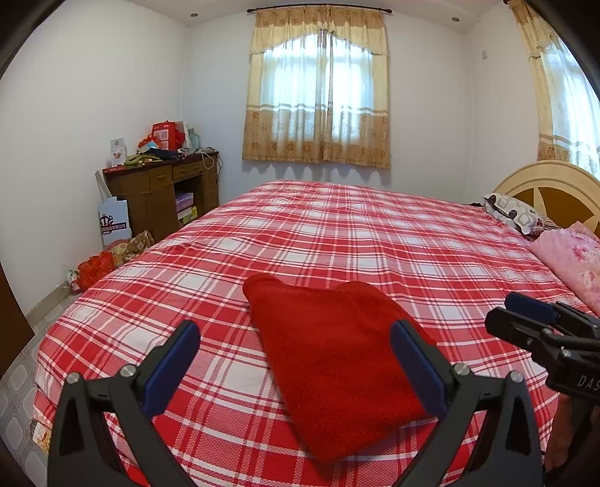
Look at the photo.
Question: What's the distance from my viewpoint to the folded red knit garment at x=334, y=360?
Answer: about 22.6 centimeters

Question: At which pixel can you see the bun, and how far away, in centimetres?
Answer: no bun visible

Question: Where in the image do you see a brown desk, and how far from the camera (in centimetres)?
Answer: x=161, y=195, 154.1 centimeters

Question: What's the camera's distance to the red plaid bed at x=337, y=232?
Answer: about 67.0 centimeters

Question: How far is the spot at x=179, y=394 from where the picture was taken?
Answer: about 20.3 centimeters

